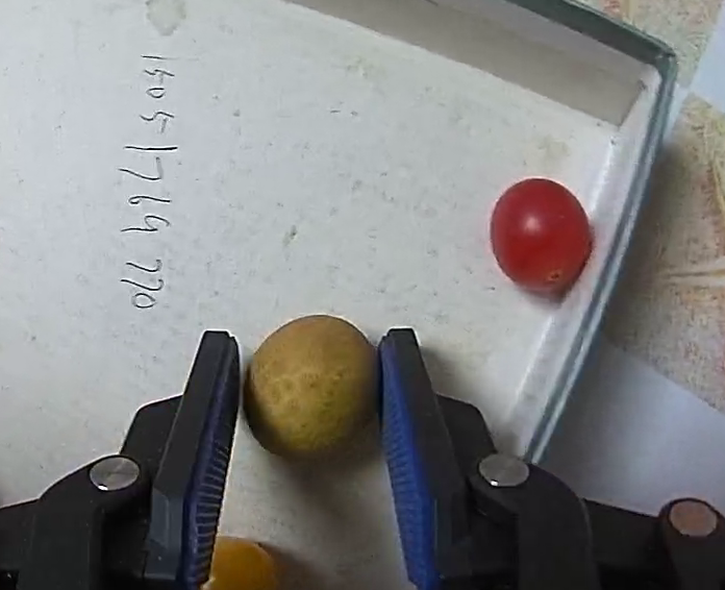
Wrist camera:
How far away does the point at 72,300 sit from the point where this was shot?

0.140 metres

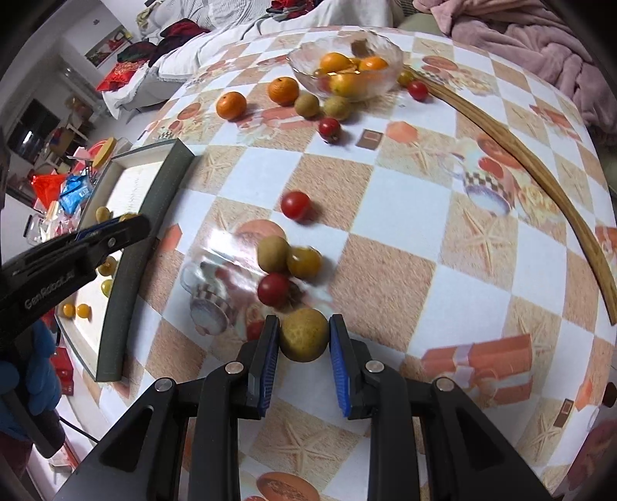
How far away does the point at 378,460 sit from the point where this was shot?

0.039 metres

